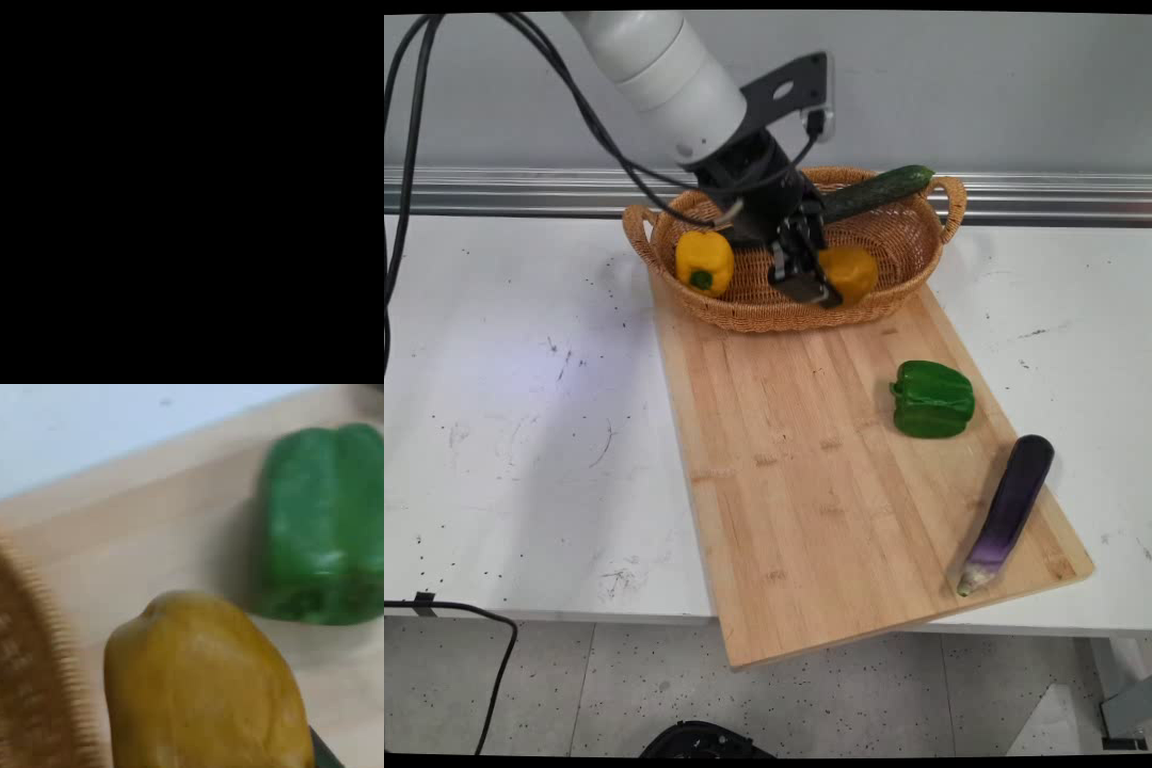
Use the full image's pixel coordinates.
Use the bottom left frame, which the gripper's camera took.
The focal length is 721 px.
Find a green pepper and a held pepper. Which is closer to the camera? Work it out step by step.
Green pepper: pixel (335, 524), depth ≈ 29.8 cm
Held pepper: pixel (214, 729), depth ≈ 15.0 cm
Depths: 15.0 < 29.8
Closer: held pepper
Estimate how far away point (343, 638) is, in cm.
34.6
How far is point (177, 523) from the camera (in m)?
0.37
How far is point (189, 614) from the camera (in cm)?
16.6
